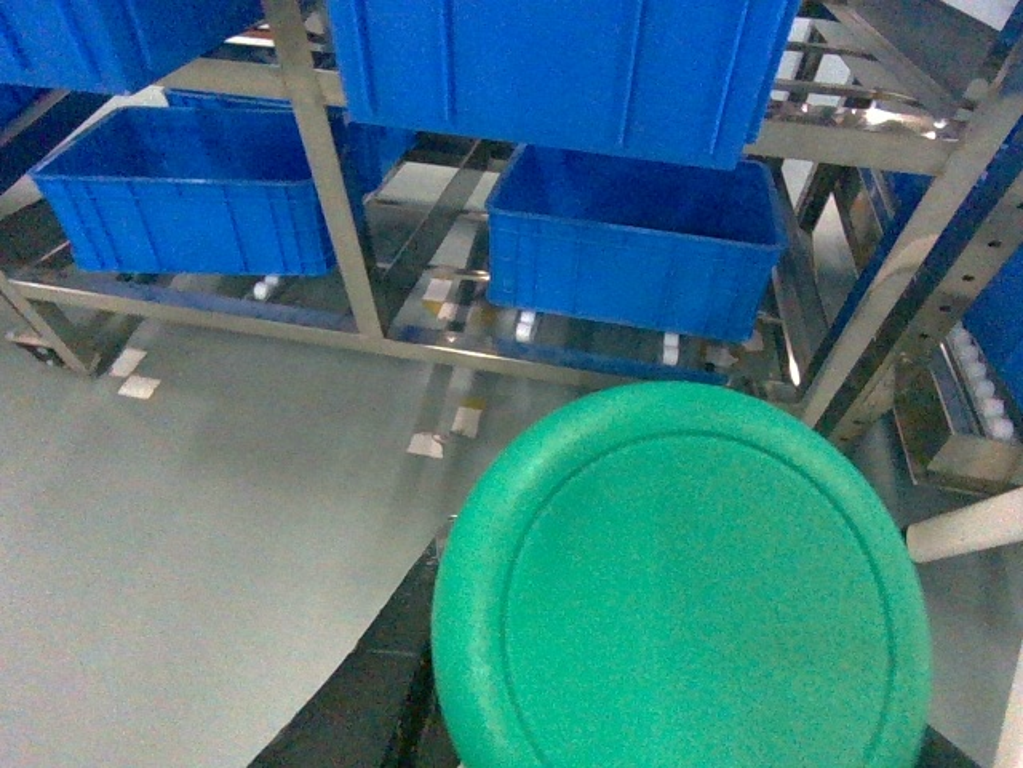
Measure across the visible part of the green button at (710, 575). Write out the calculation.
Real span ≈ 5.0 cm
Edges: (437, 575), (916, 575)
Apparent span = 916 − 437 = 479 px
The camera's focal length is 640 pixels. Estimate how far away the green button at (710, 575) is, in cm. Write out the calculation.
Depth = focal length × real span ÷ apparent span = 640 × 5.0 ÷ 479 = 6.7 cm
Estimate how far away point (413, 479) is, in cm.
114.3
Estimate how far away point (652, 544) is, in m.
0.066
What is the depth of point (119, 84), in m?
0.558
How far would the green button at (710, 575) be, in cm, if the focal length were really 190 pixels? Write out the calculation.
Depth = focal length × real span ÷ apparent span = 190 × 5.0 ÷ 479 = 2.0 cm
